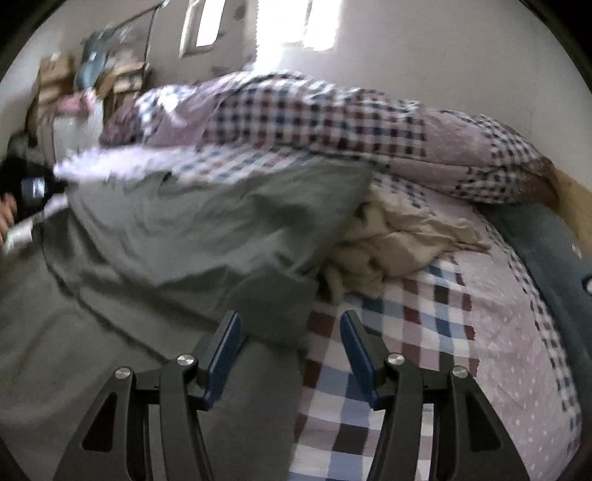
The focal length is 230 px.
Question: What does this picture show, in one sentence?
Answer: It shows a robot-style gripper in front of a bed covered with checked bedding, a spread-out grey-green cloth and a crumpled beige cloth.

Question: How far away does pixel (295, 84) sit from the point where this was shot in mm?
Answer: 570

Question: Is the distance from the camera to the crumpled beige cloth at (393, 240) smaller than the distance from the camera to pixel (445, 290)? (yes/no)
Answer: Yes.

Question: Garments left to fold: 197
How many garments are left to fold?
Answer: There are 197 garments left to fold.

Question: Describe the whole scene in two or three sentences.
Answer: A bed with checked and patterned bedding fills most of the view, with a large grey-green cloth and a crumpled beige cloth lying on it and a bulky checked cover heaped at the back. Two dark gripper jaws reach in from the bottom edge, and part of a hand is visible at the left edge. Behind the bed are a pale wall, a bright window and some stacked boxes.

